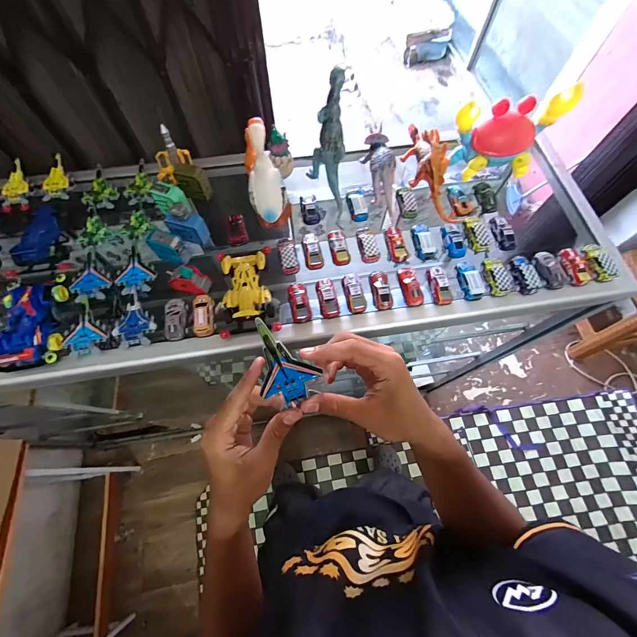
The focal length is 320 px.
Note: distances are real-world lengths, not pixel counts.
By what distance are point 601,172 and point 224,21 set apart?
1577mm

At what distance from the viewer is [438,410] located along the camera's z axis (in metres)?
1.505

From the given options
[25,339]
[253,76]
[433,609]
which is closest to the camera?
[433,609]

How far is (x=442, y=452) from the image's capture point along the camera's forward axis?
1.023 ft

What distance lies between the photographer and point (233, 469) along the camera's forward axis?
0.934 feet

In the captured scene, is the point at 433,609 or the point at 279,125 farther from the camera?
the point at 279,125

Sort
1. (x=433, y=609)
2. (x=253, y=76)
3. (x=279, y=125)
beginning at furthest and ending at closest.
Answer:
(x=279, y=125) > (x=253, y=76) > (x=433, y=609)

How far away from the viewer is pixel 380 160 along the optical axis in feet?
1.719

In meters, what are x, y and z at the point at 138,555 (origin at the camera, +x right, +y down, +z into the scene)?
(-0.729, 0.955, 1.313)

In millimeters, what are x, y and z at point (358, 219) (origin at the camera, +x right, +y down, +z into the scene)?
(69, -172, 550)

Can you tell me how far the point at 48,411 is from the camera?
3.704ft

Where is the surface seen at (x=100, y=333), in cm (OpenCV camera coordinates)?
(-31.2, 2.1, 45.9)

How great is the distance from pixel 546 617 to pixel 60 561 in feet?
5.541

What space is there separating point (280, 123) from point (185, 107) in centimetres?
207.7

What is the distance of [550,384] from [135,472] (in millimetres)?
1973

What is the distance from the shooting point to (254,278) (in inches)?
19.06

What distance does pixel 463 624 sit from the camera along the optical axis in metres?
0.213

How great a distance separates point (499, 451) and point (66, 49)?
189.7 centimetres

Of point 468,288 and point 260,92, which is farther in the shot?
point 260,92

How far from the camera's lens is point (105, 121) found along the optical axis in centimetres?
76.5

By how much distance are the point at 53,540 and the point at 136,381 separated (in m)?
0.608

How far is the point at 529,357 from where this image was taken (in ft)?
5.294

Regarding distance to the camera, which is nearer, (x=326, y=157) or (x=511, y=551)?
(x=511, y=551)
